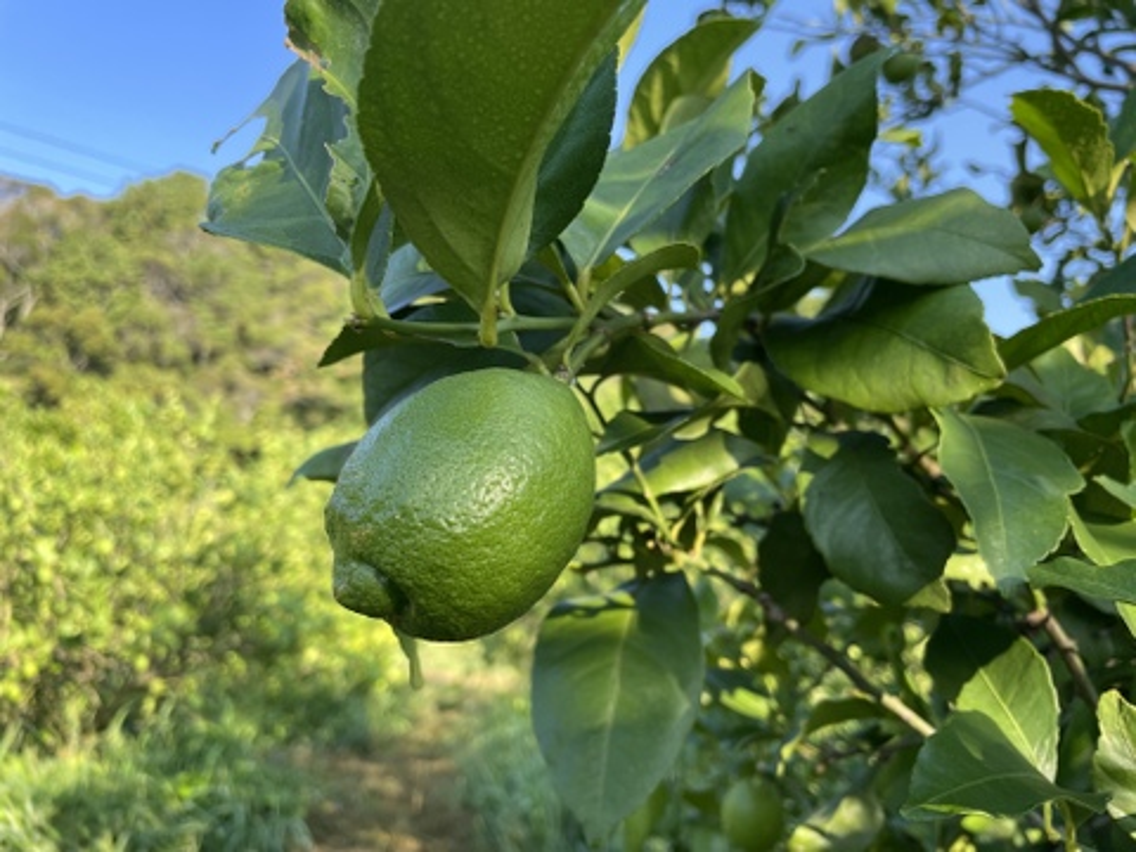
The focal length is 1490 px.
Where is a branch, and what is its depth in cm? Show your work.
Position in the image: (829, 654)
Opposite edges: (711, 569), (931, 734)
Apparent size = √((931 − 711)² + (734 − 569)²) = 275 px
Actual size ≈ 11.2 cm
Depth = focal length × actual size / apparent size = 1490 × 11.2 / 275 = 60.7 cm
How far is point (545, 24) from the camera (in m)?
0.357
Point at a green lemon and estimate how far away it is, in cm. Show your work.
Position in the image: (462, 505)
Opposite edges: (358, 611), (571, 391)
Apparent size = √((571 − 358)² + (611 − 391)²) = 306 px
Actual size ≈ 8.1 cm
Depth = focal length × actual size / apparent size = 1490 × 8.1 / 306 = 39.4 cm
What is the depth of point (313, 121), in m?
0.478
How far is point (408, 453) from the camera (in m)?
0.393
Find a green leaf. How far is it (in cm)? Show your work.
Position in the image: (616, 694)
Opposite edges: (588, 831), (644, 581)
Apparent size = √((644 − 588)² + (831 − 581)²) = 256 px
Actual size ≈ 9.2 cm
Depth = focal length × actual size / apparent size = 1490 × 9.2 / 256 = 53.5 cm
